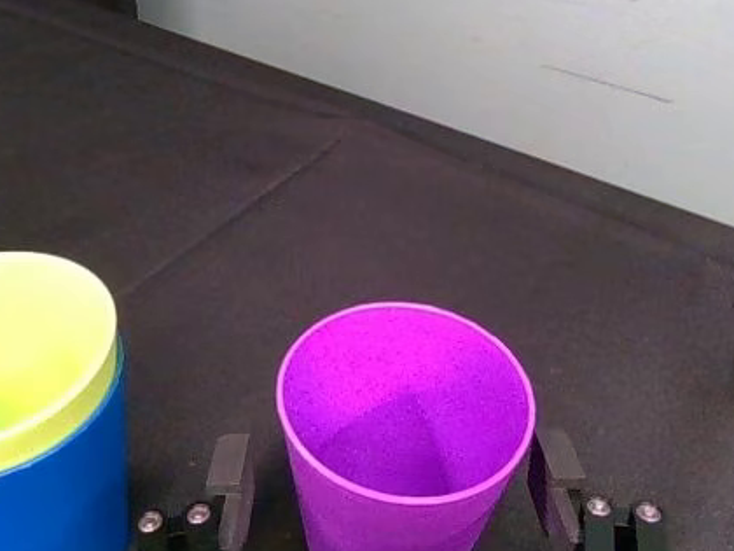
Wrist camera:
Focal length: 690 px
### How much farther from the viewer is the spot at pixel 98,86 than the spot at pixel 733,378?
16.3 cm

### How far off is the spot at pixel 656,133 from whoever took this picture?
63.7 cm

### How much distance separates the camera from the spot at pixel 86,380?
15.5 cm

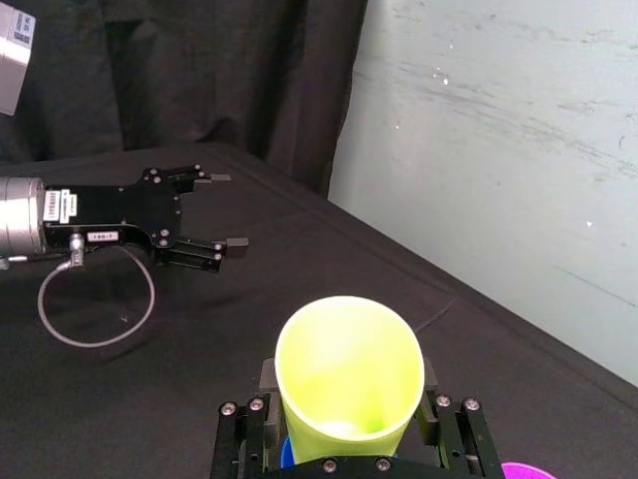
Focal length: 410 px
### How far off is the spot at pixel 192,368 from whoever took this picture?
34.9 cm

### How much distance separates the camera from the spot at pixel 288,64?
81.5 cm

